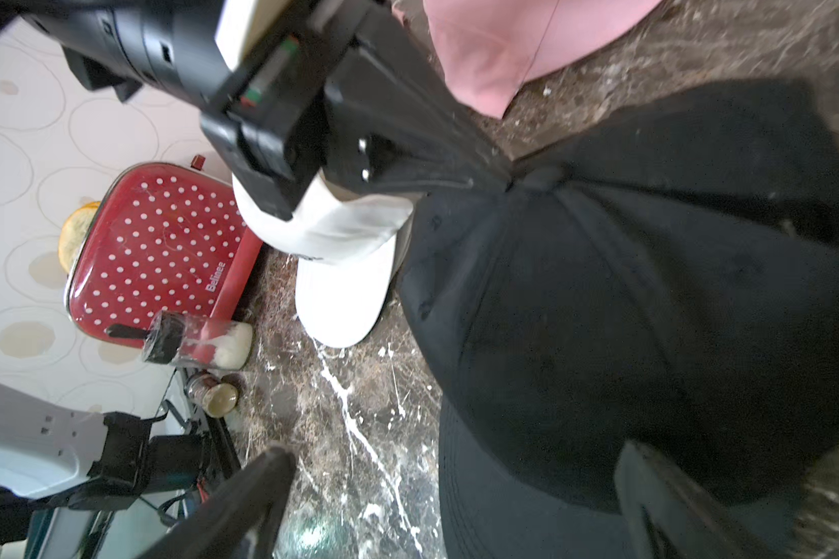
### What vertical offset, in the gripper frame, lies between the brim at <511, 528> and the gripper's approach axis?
down by 10.8cm

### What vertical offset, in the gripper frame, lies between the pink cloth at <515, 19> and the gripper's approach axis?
up by 13.0cm

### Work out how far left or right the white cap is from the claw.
left by 9.2cm

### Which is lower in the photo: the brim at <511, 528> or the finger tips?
the brim at <511, 528>

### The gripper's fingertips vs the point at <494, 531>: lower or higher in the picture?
higher

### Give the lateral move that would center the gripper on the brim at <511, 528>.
right by 2.8cm

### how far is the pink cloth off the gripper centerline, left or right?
right by 4.2cm

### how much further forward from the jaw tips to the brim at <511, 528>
4.2cm

